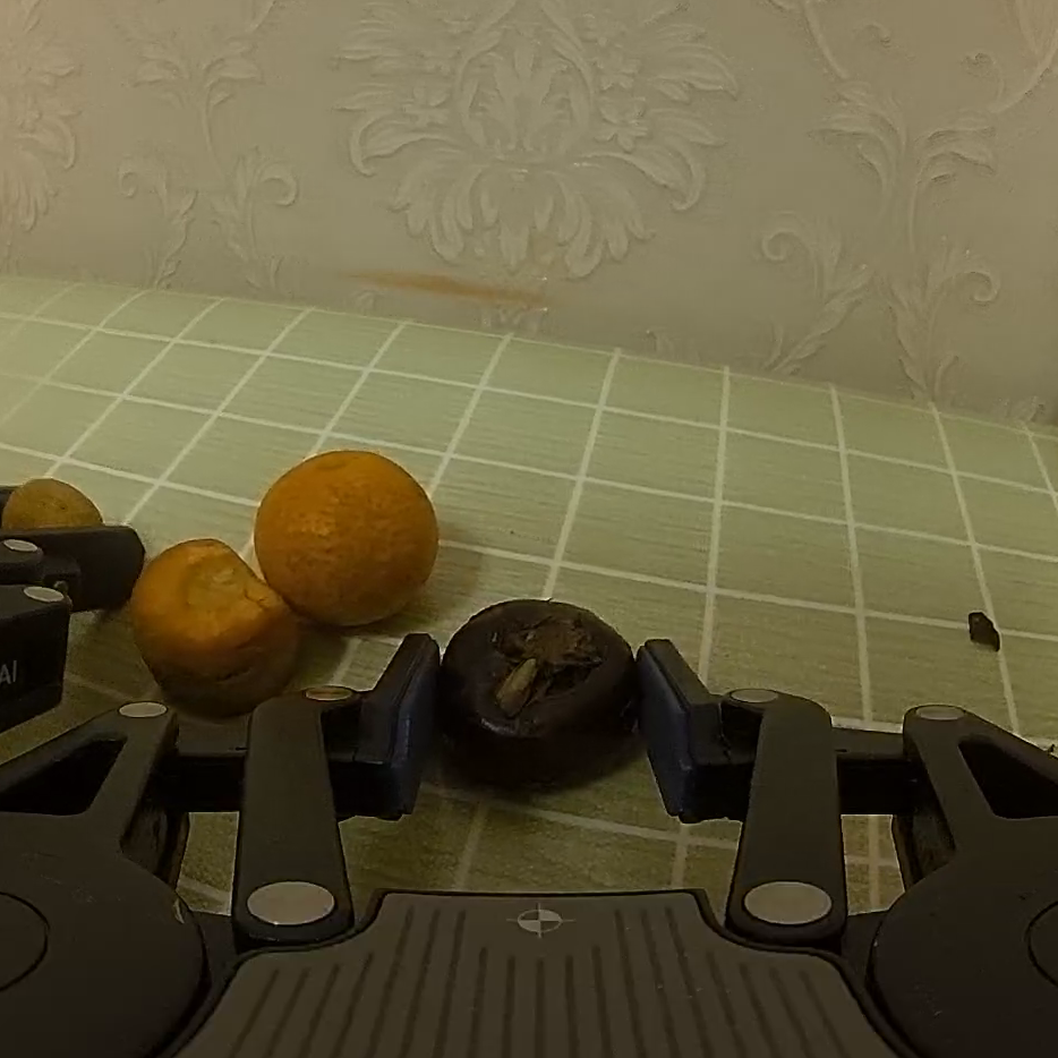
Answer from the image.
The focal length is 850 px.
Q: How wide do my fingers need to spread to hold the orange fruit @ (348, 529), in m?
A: 0.04 m
